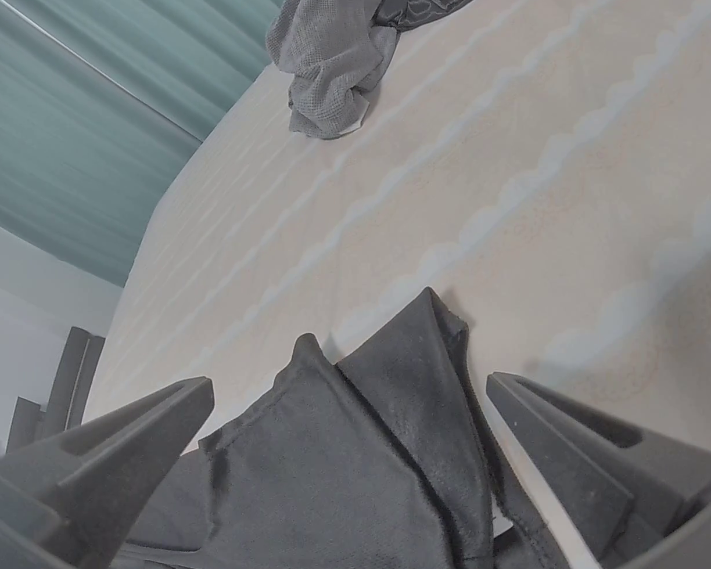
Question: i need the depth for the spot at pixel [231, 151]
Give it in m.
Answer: 0.612 meters.

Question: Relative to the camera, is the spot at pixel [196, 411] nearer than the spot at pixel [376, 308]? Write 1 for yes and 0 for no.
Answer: 1

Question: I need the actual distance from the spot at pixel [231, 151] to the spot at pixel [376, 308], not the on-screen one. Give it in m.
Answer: 0.614 meters.

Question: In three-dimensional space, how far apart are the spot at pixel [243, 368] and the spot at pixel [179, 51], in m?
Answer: 1.591 meters.

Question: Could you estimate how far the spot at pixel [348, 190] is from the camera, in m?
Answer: 0.237 meters.

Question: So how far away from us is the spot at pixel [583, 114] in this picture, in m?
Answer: 0.123 meters.

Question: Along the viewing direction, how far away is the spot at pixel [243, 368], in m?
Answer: 0.239 meters.

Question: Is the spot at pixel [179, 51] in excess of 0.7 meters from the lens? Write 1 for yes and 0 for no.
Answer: 1

